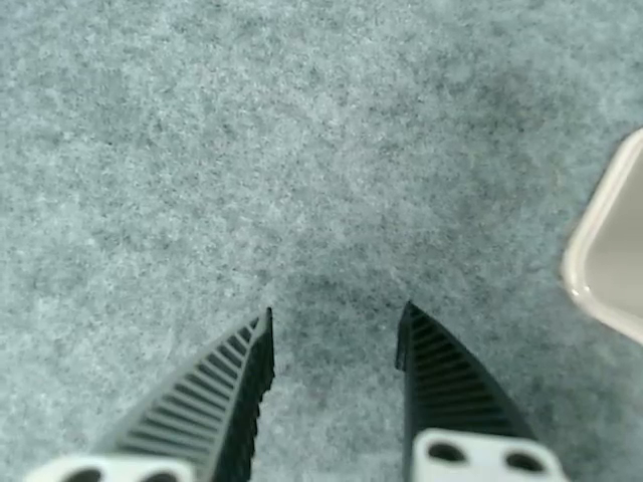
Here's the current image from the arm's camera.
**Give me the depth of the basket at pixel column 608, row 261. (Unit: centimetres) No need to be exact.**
13 centimetres

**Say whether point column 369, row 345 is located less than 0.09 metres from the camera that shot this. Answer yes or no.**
No

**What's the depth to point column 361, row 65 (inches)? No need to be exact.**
5 inches

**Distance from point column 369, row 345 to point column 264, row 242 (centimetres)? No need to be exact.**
4 centimetres

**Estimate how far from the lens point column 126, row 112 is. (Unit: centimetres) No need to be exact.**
12 centimetres

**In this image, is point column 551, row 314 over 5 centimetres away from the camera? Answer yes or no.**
Yes

